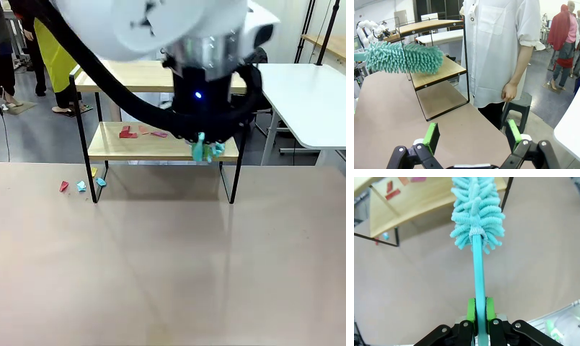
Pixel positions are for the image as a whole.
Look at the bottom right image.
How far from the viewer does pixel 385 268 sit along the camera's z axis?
49.8 cm

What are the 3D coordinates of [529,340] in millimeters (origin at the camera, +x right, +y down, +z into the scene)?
(44, 56, 80)

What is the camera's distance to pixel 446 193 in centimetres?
31.7

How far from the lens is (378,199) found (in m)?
0.34

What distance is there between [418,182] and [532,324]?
28.29 inches

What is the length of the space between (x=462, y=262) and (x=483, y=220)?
336 millimetres

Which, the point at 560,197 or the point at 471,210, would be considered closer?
the point at 471,210

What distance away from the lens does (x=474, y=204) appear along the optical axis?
0.13 m

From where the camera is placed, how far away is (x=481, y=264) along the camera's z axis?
5.33 inches

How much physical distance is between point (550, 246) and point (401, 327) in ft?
2.13

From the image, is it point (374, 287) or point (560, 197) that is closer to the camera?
point (560, 197)

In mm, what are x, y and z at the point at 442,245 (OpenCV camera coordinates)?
(-85, -55, 477)

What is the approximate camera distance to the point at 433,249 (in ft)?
1.57

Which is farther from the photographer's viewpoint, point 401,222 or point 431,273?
point 431,273

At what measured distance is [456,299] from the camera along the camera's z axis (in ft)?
1.51

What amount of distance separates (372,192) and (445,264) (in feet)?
1.21

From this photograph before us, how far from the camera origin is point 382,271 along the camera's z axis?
499 millimetres
